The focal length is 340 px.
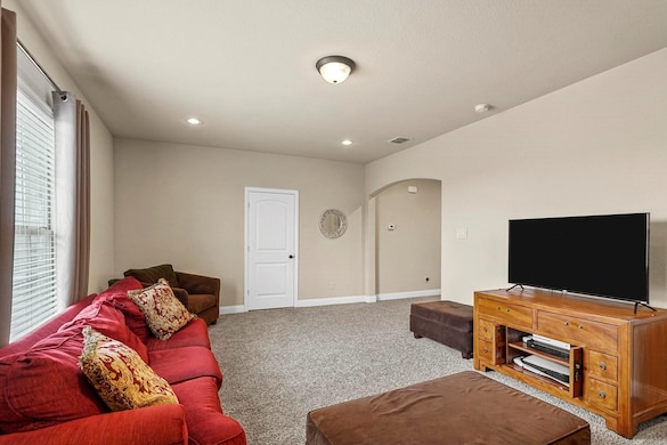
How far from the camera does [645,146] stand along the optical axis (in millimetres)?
2567

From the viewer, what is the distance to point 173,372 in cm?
200

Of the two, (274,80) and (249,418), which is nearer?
(249,418)

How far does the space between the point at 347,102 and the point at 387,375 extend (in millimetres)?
2657

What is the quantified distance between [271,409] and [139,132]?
4040 mm

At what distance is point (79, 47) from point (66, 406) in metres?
2.49

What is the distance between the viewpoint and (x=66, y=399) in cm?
117

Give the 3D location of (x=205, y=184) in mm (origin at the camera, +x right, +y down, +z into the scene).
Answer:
(-2008, -597, 5331)

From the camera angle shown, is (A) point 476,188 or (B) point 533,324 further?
(A) point 476,188

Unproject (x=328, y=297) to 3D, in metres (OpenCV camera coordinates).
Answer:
(-0.09, 1.36, 6.12)

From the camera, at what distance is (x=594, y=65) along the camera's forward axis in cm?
271

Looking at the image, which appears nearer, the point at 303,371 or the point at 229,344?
the point at 303,371

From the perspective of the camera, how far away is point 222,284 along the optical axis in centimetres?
537

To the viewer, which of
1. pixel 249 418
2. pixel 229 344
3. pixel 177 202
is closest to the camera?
pixel 249 418

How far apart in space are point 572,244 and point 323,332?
114 inches

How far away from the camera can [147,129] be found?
4.47m

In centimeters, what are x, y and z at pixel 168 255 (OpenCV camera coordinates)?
(-248, 49, 507)

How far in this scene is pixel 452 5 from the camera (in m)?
2.02

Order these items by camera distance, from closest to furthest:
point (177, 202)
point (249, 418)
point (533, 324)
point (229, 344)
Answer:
point (249, 418) → point (533, 324) → point (229, 344) → point (177, 202)

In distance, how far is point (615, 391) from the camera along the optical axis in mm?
2157

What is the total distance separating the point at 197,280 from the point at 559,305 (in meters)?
4.19

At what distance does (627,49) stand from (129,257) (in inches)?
231

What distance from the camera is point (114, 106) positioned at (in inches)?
144
